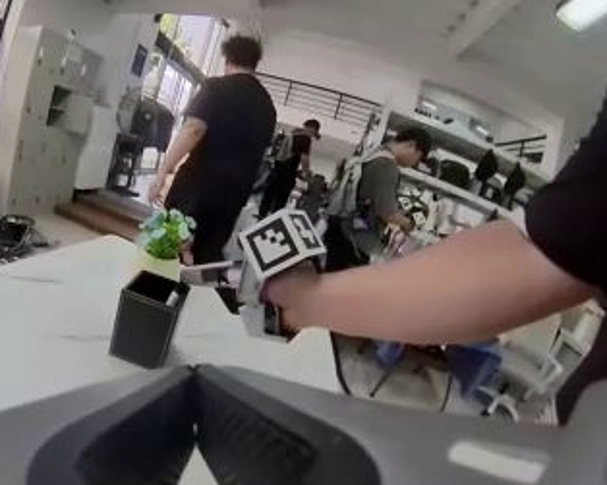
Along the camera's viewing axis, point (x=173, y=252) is 23 in out.
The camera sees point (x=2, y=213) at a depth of 66 in.
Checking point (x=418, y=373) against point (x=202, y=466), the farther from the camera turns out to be point (x=418, y=373).
